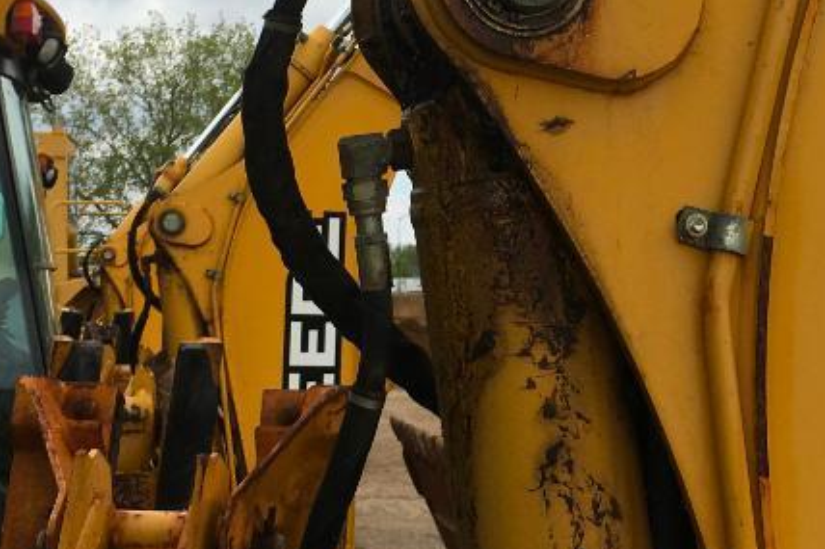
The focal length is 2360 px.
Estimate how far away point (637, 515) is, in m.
1.23
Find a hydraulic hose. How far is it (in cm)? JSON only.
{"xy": [344, 492], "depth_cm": 135.1}
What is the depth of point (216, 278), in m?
4.44
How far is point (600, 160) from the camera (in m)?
1.22
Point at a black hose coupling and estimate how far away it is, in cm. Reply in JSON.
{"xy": [371, 199], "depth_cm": 131.3}
